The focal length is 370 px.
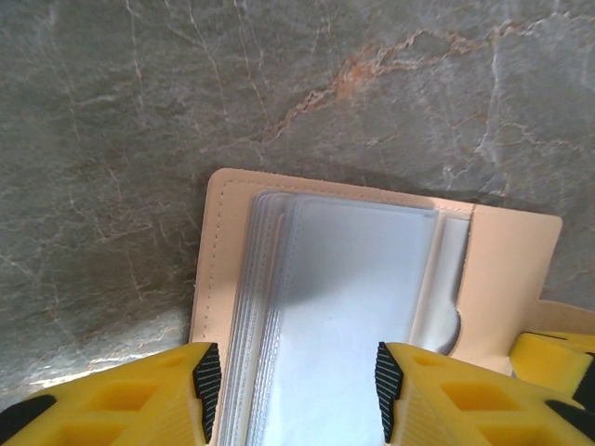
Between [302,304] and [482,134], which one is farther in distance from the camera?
[482,134]

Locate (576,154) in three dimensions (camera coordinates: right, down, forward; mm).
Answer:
(130, -32, 166)

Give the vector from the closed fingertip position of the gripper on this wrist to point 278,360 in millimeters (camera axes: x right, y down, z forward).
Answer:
(-6, 9, 23)

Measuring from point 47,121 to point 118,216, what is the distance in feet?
0.090

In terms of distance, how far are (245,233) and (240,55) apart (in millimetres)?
50

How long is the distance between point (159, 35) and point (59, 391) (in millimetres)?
82

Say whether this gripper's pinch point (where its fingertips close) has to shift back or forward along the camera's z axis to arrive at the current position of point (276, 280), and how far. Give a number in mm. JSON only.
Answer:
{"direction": "forward", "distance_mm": 18}

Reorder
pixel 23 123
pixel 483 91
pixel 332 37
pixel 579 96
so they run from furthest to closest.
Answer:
pixel 579 96, pixel 483 91, pixel 332 37, pixel 23 123

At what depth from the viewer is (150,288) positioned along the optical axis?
10.4 cm

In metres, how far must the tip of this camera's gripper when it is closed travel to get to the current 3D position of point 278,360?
0.026

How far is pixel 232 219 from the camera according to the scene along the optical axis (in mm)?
107

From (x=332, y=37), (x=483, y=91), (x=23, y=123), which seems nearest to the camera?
(x=23, y=123)

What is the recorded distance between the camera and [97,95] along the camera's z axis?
8.9 centimetres

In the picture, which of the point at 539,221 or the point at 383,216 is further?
the point at 539,221

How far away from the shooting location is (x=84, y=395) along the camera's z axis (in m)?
0.064

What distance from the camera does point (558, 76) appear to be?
0.494 feet

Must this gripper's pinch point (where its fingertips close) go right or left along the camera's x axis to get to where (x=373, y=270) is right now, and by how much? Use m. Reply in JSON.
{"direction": "right", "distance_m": 0.026}

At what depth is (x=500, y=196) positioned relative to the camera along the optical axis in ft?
0.500

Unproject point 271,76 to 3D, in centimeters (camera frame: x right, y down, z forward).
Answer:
(-0.6, -4.2, 10.4)

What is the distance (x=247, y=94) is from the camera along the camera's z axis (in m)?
0.103

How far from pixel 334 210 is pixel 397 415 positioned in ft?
0.190

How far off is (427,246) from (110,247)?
0.104 meters

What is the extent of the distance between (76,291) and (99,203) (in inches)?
0.97

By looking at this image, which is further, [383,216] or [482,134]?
[482,134]

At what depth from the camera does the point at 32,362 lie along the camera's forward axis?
0.314ft

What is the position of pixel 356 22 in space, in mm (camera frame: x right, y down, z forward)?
(19, -61, 111)

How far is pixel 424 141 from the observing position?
131mm
